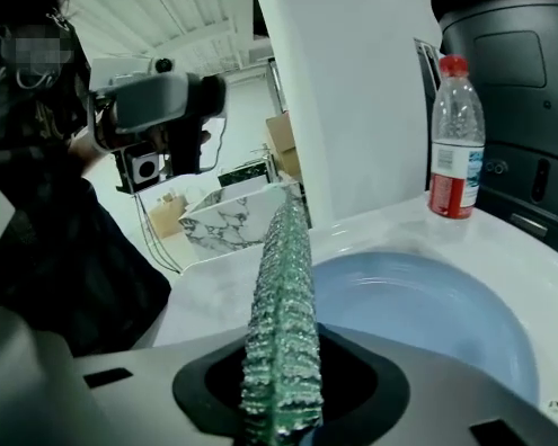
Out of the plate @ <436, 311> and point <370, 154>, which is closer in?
The plate @ <436, 311>.
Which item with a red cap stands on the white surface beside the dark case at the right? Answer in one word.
Bottle
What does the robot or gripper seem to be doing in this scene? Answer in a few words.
Reaching over a tabletop
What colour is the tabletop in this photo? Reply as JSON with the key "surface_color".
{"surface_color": "white"}
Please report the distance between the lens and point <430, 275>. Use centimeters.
Roughly 14.3cm.
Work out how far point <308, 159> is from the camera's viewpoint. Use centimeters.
Roughly 39.2cm.
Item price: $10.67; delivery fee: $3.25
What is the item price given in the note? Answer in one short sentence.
The item price is $10.67.
